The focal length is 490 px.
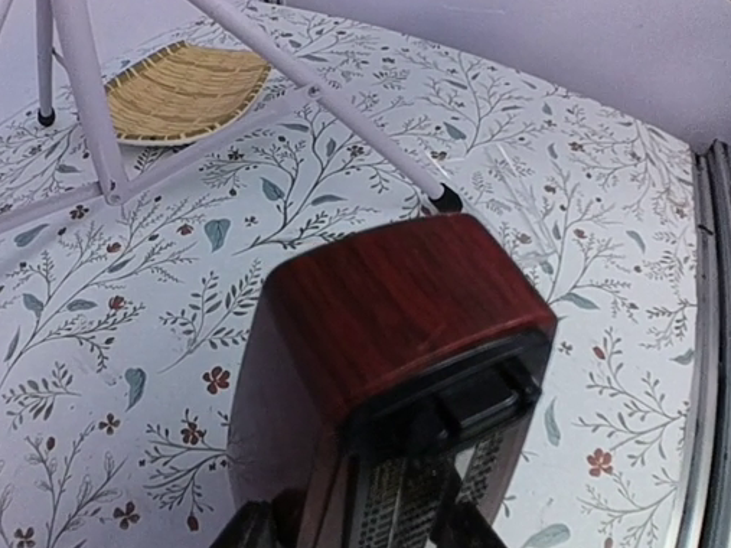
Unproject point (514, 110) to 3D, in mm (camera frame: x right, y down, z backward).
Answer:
(165, -182, -510)

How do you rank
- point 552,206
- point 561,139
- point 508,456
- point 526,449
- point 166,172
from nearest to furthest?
point 508,456 < point 526,449 < point 166,172 < point 552,206 < point 561,139

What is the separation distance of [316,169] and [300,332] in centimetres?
35.5

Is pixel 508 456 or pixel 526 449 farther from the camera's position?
pixel 526 449

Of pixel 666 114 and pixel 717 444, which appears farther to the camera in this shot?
pixel 666 114

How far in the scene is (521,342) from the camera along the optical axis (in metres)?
0.064

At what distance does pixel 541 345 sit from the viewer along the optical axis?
0.066 m

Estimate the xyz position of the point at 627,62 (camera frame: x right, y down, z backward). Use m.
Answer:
(0.355, -0.284, -0.559)

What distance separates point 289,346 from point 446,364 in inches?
0.80

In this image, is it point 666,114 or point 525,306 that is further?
point 666,114

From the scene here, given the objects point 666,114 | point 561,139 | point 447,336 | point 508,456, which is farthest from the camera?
point 666,114

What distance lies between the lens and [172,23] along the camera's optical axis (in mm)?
601

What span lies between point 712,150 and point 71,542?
782mm

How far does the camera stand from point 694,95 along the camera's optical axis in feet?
1.757

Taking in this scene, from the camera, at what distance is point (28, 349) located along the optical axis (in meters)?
0.264

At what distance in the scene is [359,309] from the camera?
0.204 ft

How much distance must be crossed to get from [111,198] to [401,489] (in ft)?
0.941

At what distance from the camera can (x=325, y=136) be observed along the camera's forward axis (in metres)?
0.437

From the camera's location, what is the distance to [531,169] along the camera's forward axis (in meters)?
0.435

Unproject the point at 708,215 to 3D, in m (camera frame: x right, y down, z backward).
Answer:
(0.368, -0.062, -0.437)

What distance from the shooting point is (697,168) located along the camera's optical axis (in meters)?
0.521

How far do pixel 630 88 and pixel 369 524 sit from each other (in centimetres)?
69.0

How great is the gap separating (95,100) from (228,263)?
0.140 meters
